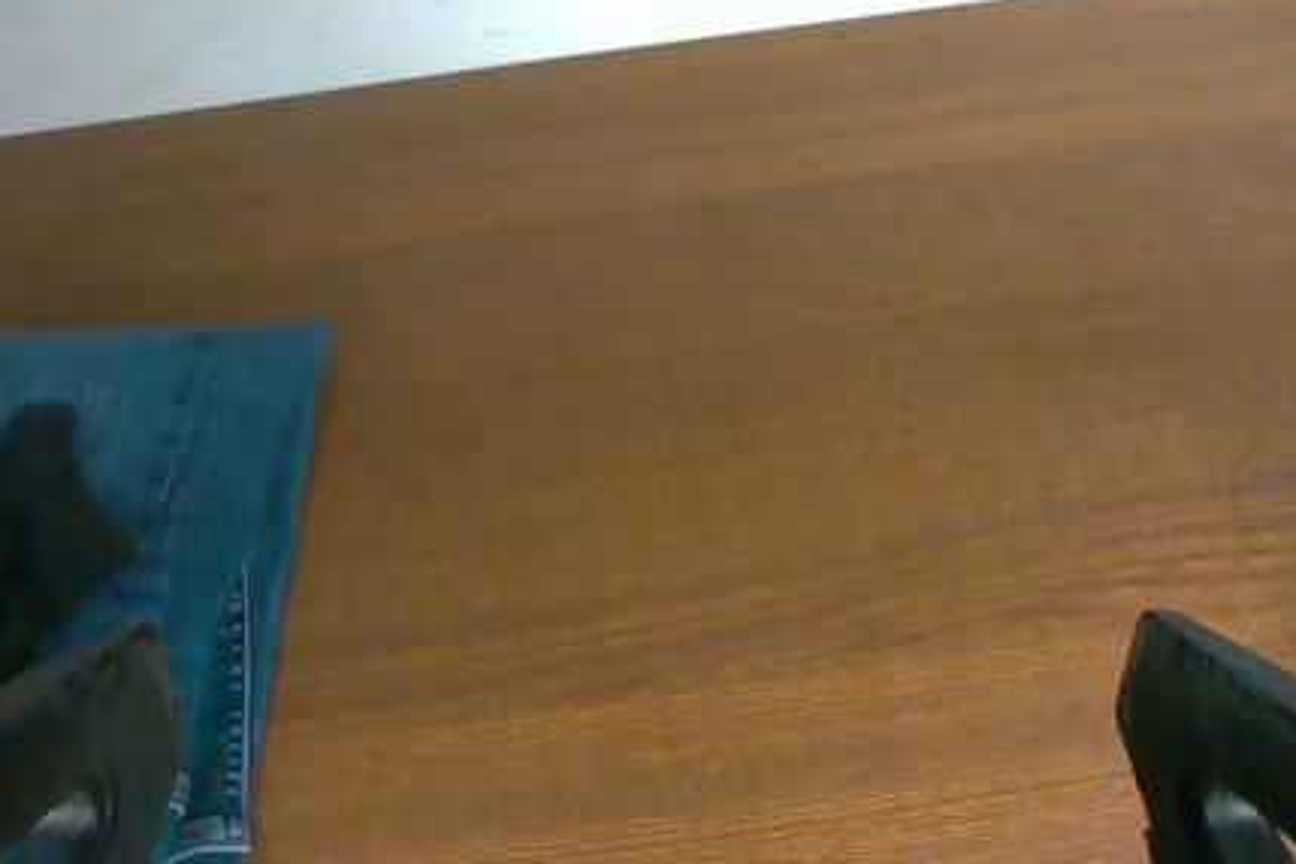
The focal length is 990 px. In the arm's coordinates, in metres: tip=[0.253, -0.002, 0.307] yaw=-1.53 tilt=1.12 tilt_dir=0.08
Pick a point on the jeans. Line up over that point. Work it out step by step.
Jeans: at (191, 397)
Going straight down, the gripper lands: below the picture
Offset right in the picture ≈ -0.235 m
Offset up in the picture ≈ 0.219 m
Picture right, in the arm's axes = (cos(yaw), sin(yaw)) = (cos(-1.53), sin(-1.53)) = (0.041, -0.999)
Picture up, in the arm's axes = (-sin(yaw), cos(yaw)) = (0.999, 0.041)
Move = offset right * picture right + offset up * picture up = -0.235 * (0.041, -0.999) + 0.219 * (0.999, 0.041) = (0.209, 0.244) m
Target = tip + move = (0.253, -0.002) + (0.209, 0.244) = (0.462, 0.242) m
Distance to move = sqrt(0.209^2 + 0.244^2) = 0.321 m
Lined up to begin with (within 0.02 m)? 0.321 >= 0.02, so no
